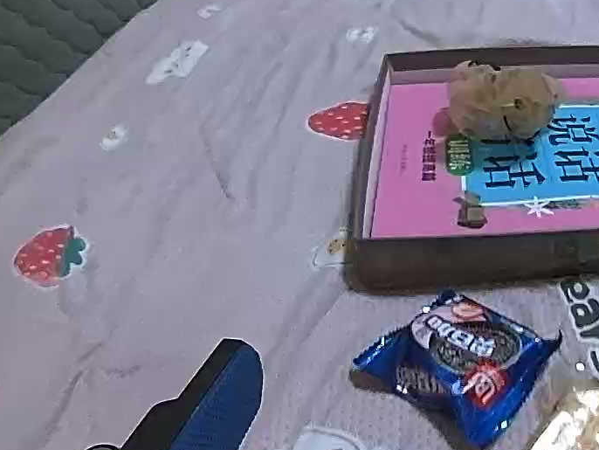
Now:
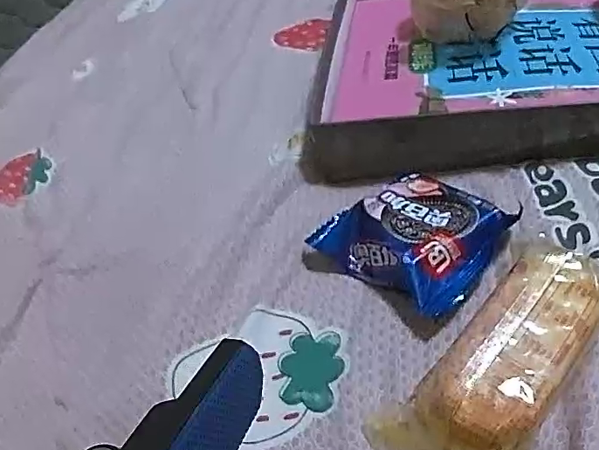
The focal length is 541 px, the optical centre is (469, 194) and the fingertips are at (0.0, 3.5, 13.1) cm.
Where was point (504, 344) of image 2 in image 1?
out of view
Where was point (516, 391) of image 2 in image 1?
out of view
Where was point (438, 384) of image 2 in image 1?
out of view
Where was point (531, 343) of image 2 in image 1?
out of view
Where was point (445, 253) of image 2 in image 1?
[490, 384]
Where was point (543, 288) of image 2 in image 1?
[583, 425]
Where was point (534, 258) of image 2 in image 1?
[575, 396]
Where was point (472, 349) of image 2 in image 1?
out of view
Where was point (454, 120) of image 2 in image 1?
[495, 239]
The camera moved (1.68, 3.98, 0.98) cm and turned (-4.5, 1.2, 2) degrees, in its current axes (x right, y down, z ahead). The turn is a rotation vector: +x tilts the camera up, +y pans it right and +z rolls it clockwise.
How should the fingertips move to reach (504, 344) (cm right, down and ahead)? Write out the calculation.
Same point in image 1: out of view, so can't triangulate
Depth by eye ~ 17.5 cm
Right of the camera ~ 1.2 cm
Down from the camera ~ 5.0 cm
Offset = (right, down, depth) - fingertips = (1.2, 5.0, 17.5) - (0.0, 3.5, 13.1) = (1.2, 1.5, 4.4) cm
Would the fingertips close on that exact spot? no
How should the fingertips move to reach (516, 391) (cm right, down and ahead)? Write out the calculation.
Same point in image 1: out of view, so can't triangulate
Depth by eye ~ 16.3 cm
Right of the camera ~ 1.5 cm
Down from the camera ~ 6.2 cm
Offset = (right, down, depth) - fingertips = (1.5, 6.2, 16.3) - (0.0, 3.5, 13.1) = (1.5, 2.7, 3.2) cm
Would the fingertips close on that exact spot? no
